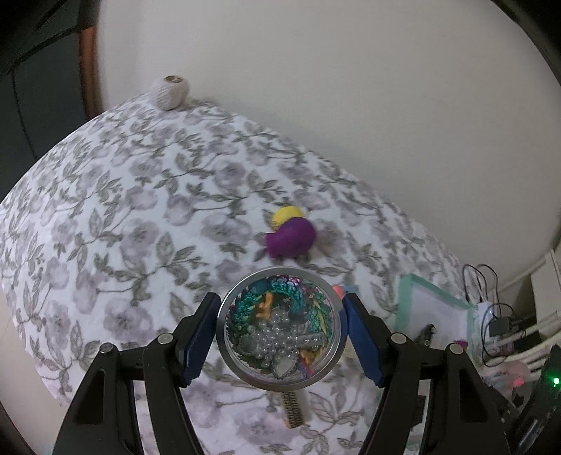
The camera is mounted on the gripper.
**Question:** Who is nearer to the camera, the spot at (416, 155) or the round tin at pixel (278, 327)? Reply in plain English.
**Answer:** Weighing the spot at (416, 155) against the round tin at pixel (278, 327) for camera distance, the nearer is the round tin at pixel (278, 327).

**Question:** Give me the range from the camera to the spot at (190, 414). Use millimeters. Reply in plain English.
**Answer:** The spot at (190, 414) has a depth from the camera of 171mm.

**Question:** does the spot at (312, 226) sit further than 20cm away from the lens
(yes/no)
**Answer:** Yes.

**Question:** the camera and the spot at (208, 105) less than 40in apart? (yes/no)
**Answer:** Yes.

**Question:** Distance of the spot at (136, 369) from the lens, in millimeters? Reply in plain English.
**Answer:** The spot at (136, 369) appears at a camera distance of 57mm.

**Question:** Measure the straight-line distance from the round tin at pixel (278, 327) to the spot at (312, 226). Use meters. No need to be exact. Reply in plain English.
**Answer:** The distance of the round tin at pixel (278, 327) from the spot at (312, 226) is about 0.20m.

